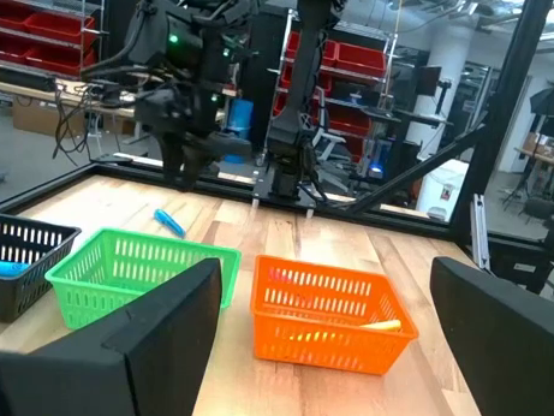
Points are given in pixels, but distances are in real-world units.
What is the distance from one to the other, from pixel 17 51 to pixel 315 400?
4.427 meters

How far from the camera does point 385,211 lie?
32.13 inches

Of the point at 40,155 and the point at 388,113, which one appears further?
the point at 388,113

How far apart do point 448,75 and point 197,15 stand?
416.5cm

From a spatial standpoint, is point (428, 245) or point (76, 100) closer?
point (428, 245)

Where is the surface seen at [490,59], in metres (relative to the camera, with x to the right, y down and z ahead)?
(2.235, -1.549, 3.936)

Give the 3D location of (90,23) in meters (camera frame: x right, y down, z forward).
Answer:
(-1.735, -1.723, 3.700)

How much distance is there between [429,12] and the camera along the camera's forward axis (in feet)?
12.816

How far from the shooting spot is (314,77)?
0.692 m

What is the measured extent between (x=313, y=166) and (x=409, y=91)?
11.486ft

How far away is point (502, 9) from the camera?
3826 millimetres

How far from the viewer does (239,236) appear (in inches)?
24.13

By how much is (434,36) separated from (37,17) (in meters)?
3.812

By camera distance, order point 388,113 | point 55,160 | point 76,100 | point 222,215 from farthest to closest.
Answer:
point 388,113, point 55,160, point 76,100, point 222,215

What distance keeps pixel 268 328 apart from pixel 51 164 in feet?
10.435

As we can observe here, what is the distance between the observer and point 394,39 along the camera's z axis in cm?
370.3

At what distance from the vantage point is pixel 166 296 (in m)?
0.080

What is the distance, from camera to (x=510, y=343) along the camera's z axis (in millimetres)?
72

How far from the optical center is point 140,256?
0.431 m

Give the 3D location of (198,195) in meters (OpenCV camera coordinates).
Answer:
(-0.148, -0.024, 0.754)

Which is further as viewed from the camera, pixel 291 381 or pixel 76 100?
pixel 76 100

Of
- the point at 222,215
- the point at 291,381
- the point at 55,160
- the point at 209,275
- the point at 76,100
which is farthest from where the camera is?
the point at 55,160

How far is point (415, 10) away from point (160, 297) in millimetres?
4577
